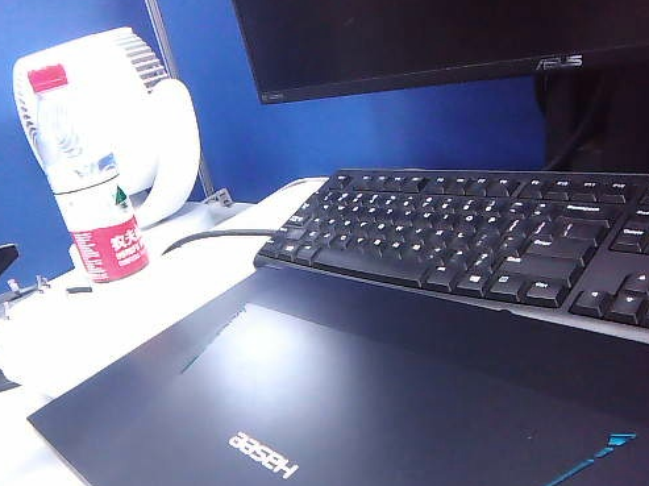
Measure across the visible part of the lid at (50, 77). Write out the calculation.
Physical size ≈ 2.9 cm
Edge pixels: (30, 82), (65, 74)
Size in the image = √((65 - 30)² + (82 - 74)²) = 36 px
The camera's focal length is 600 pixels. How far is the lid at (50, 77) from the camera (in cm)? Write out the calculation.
Distance from the camera = focal length · physical size / size in the image = 600 · 2.9 / 36 = 48.3 cm
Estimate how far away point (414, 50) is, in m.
0.469
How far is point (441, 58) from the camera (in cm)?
45.5
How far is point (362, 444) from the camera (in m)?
0.300
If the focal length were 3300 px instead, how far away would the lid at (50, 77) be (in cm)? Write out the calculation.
Distance from the camera = focal length · physical size / size in the image = 3300 · 2.9 / 36 = 265.8 cm
